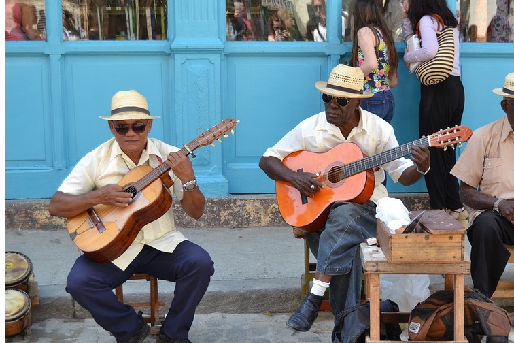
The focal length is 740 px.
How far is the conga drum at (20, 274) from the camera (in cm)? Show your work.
Endpoints: (19, 252), (19, 288)
True span ≈ 21.4 cm
Span in pixels = 288 − 252 = 36 px
Depth = focal length × true span / span in pixels = 740 × 21.4 / 36 = 439.9 cm
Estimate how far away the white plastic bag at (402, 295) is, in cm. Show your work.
Endpoints: (380, 293), (430, 293)
True span ≈ 29.9 cm
Span in pixels = 430 − 380 = 50 px
Depth = focal length × true span / span in pixels = 740 × 29.9 / 50 = 442.5 cm
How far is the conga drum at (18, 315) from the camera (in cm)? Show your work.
Endpoints: (14, 288), (14, 335)
True span ≈ 26.4 cm
Span in pixels = 335 − 288 = 47 px
Depth = focal length × true span / span in pixels = 740 × 26.4 / 47 = 415.7 cm
